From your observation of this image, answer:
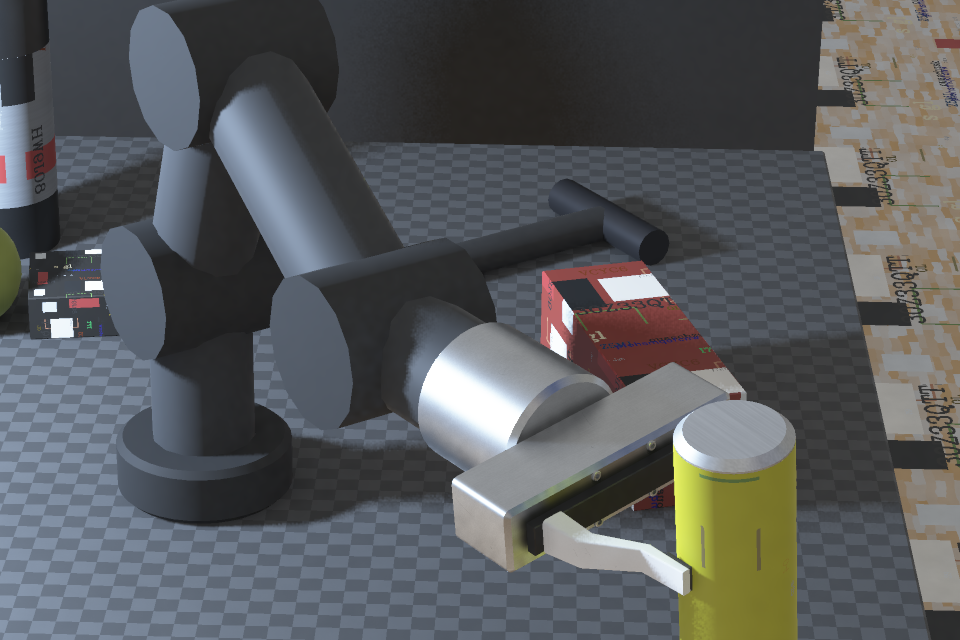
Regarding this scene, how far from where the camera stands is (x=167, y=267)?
63.83 inches

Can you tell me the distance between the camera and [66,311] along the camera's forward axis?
1901 millimetres

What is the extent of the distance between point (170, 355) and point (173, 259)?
0.225 ft

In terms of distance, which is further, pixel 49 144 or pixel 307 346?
pixel 49 144

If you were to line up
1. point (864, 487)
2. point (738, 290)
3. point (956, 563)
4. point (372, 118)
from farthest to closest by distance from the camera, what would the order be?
point (956, 563), point (372, 118), point (738, 290), point (864, 487)

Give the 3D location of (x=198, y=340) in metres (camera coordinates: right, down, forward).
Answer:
(-0.161, 0.012, 1.650)

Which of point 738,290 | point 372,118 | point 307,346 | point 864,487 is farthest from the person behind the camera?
point 372,118

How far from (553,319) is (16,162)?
41.5cm

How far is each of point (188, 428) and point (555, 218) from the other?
1.442 ft

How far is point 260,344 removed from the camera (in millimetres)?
1904

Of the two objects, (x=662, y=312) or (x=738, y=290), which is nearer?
(x=662, y=312)

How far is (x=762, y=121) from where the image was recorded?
240.3 centimetres

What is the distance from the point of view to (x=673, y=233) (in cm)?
207.7

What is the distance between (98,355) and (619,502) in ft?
2.12

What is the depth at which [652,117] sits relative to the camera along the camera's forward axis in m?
2.40

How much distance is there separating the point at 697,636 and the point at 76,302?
73.2 cm

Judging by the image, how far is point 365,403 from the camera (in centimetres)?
141.4

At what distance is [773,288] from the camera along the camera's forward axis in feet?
6.54

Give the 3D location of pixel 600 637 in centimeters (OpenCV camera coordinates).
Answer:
(6.6, 17.4, 157.9)

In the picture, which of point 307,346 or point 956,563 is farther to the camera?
point 956,563

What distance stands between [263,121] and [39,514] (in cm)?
32.4

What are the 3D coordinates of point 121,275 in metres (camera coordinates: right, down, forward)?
(-0.206, -0.026, 1.657)

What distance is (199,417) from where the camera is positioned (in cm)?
167.8
